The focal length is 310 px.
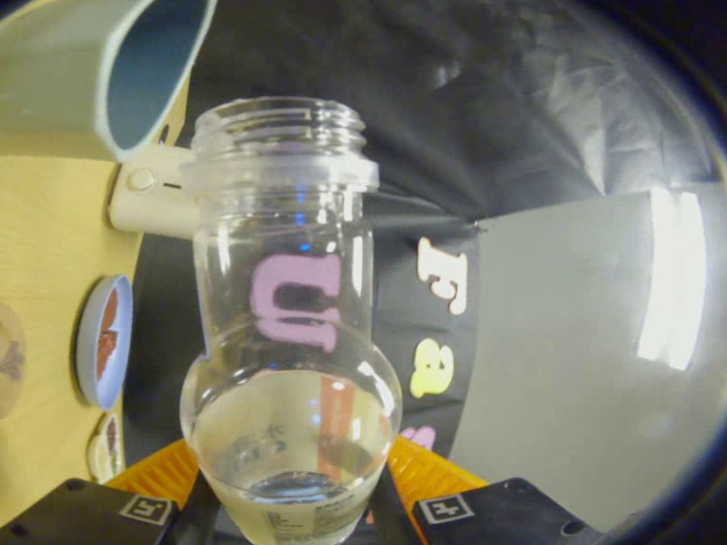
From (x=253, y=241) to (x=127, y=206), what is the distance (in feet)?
1.10

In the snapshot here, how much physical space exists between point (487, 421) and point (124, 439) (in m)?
1.65

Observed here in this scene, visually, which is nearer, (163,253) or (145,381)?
(145,381)

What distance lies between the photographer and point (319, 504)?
0.06 m

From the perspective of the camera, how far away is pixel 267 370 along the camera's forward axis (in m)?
0.07

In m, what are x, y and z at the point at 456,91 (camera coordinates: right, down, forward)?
(0.269, -0.543, 0.655)

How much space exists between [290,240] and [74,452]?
1.254 feet

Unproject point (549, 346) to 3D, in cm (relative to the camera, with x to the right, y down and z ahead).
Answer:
(96.2, 38.5, 133.2)

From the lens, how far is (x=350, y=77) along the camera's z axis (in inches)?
23.09

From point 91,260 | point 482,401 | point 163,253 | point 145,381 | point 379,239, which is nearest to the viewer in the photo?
point 91,260

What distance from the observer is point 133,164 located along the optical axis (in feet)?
0.90

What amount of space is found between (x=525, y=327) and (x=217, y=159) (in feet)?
5.49

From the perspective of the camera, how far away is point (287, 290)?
66mm

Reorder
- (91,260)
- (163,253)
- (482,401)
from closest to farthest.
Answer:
(91,260), (163,253), (482,401)

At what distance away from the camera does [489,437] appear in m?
1.39

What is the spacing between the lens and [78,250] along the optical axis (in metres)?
0.21

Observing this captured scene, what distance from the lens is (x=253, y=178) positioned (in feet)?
0.19

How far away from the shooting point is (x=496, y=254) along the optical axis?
1625 mm

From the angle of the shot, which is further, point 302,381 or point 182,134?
point 182,134

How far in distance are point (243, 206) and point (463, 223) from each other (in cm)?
161.1

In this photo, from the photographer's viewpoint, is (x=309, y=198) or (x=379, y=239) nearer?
(x=309, y=198)

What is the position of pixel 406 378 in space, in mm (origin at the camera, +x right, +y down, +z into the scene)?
(172, 446, 1093)

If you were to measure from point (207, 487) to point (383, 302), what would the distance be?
1.05 metres
